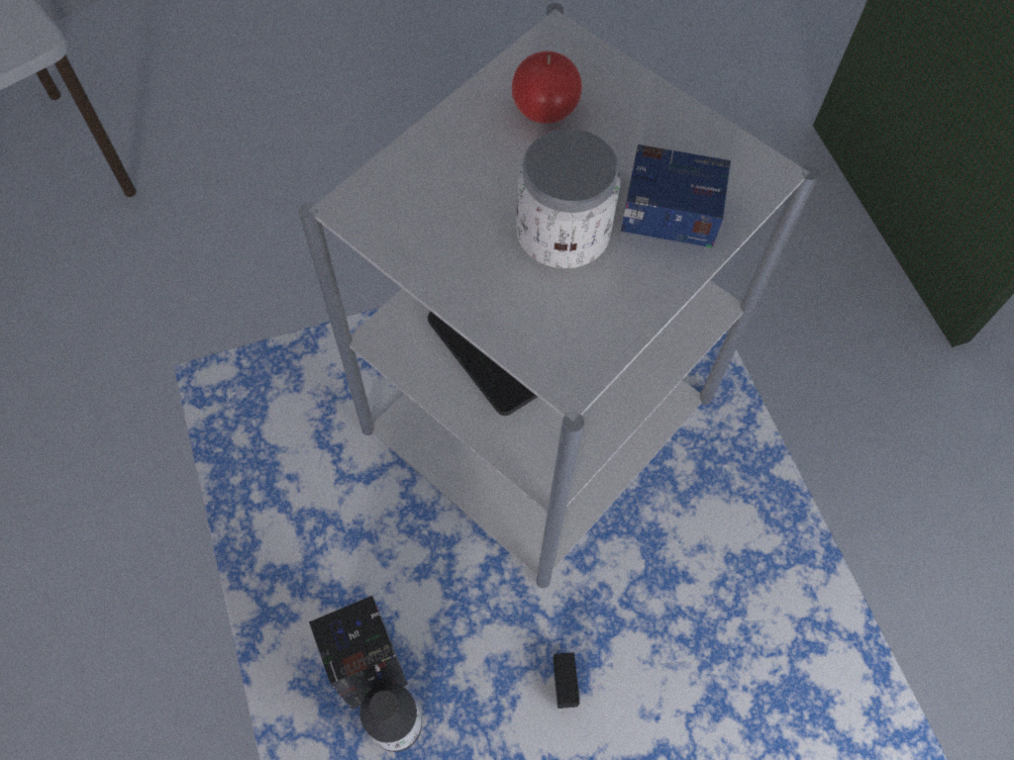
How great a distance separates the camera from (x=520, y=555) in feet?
4.125

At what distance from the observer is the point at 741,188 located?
914 mm

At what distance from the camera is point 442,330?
111.4 centimetres

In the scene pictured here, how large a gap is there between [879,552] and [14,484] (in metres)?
1.737

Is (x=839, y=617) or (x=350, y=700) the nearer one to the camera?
(x=350, y=700)

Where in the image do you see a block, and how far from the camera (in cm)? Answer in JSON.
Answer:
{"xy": [565, 680], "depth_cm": 115.9}

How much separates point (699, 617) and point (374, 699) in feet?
1.432

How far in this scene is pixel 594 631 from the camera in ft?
4.003

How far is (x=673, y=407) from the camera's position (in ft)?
4.455

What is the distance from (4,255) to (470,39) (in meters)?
1.254

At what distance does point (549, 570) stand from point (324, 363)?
0.457m

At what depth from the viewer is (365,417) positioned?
1284 mm

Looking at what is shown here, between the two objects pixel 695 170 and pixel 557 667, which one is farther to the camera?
pixel 557 667

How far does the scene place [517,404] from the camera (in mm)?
1073

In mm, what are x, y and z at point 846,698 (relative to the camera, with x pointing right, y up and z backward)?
(417, -391, -1189)

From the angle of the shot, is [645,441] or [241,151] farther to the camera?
[241,151]

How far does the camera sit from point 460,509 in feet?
4.219

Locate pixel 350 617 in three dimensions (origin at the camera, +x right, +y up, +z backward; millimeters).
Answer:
(-169, -256, -1042)
